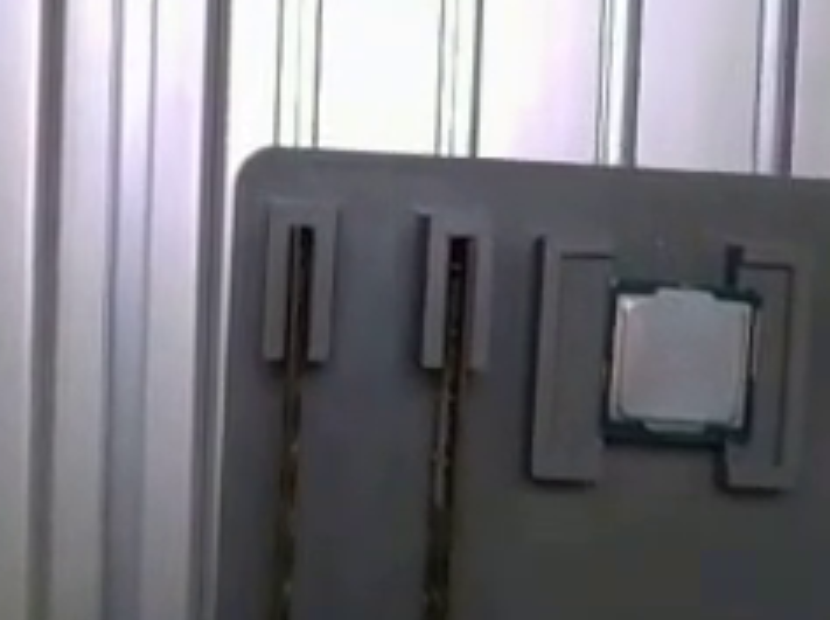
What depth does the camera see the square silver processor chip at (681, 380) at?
approximately 12.7 in
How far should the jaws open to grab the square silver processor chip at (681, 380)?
approximately 1.3 in
